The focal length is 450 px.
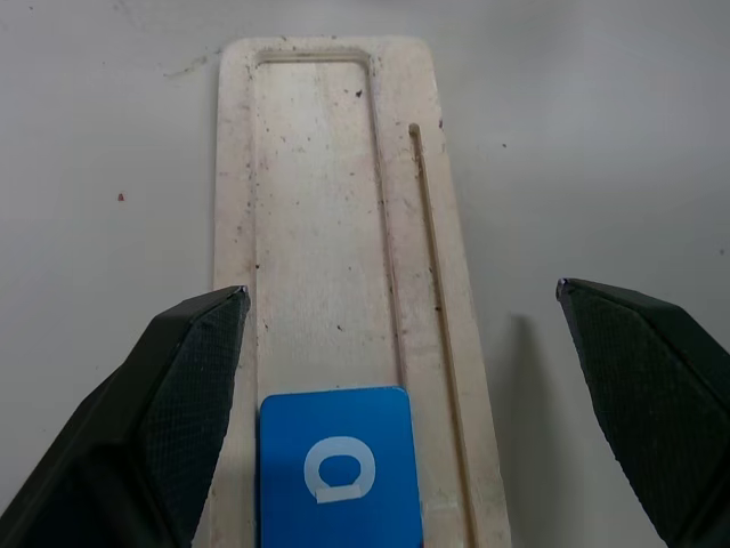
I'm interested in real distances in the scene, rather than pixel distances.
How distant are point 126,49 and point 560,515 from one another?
0.173 m

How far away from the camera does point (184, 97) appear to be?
130mm

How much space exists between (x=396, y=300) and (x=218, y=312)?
46 millimetres

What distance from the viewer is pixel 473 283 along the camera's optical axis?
0.117 m

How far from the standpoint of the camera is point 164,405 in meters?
0.063

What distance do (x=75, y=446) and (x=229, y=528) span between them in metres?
0.050

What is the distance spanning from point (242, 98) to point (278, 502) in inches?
4.21

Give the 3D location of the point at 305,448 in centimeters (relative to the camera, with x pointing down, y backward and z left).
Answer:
(3.7, -9.7, 1.3)

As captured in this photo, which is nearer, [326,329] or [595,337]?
[595,337]

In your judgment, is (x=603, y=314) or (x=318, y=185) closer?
(x=603, y=314)

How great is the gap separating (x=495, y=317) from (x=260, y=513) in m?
0.071

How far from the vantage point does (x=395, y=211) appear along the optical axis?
120mm

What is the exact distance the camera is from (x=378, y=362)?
109 mm

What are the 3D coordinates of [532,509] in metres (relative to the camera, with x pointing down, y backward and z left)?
(0.054, -0.103, -0.038)

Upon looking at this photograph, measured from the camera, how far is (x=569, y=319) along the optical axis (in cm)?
9.7

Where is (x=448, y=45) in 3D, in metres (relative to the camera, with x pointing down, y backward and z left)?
(-0.070, -0.137, -0.025)

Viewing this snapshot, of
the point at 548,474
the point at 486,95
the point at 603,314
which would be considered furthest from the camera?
the point at 486,95

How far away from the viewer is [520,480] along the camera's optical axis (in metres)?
0.105

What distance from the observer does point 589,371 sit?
89mm

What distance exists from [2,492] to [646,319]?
0.134m

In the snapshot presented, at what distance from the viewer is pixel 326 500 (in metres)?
0.094

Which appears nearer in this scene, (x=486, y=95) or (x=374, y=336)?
(x=374, y=336)

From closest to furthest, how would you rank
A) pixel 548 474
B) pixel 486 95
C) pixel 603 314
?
pixel 603 314
pixel 548 474
pixel 486 95
